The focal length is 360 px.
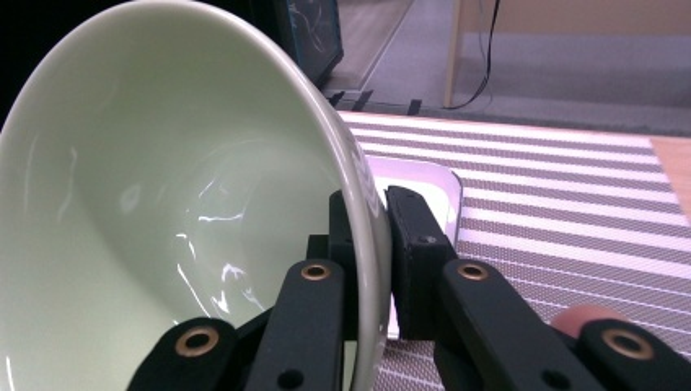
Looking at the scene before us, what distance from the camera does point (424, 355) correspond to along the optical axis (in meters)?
0.197

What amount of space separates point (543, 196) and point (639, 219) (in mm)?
62

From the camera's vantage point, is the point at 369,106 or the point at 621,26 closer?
the point at 621,26

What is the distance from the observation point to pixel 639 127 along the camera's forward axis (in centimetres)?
132.5

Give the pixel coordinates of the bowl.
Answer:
[165,202]

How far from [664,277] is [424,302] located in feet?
0.752

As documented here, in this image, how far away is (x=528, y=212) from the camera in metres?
0.263

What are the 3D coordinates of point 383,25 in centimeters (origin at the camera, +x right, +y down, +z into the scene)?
(26.0, -113.3, 235.3)

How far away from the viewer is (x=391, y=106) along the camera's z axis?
5.298 feet

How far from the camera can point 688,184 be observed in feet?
0.873

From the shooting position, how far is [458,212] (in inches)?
9.84

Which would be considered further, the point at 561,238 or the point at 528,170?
the point at 528,170

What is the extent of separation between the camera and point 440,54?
194.1 cm

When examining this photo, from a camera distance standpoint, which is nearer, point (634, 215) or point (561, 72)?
point (634, 215)

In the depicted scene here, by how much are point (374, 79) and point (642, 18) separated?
106.0cm

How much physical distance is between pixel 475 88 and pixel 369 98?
49.1 cm

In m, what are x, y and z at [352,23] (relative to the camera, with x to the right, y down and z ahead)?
(0.056, -1.179, 2.425)

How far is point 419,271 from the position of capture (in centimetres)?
7.3
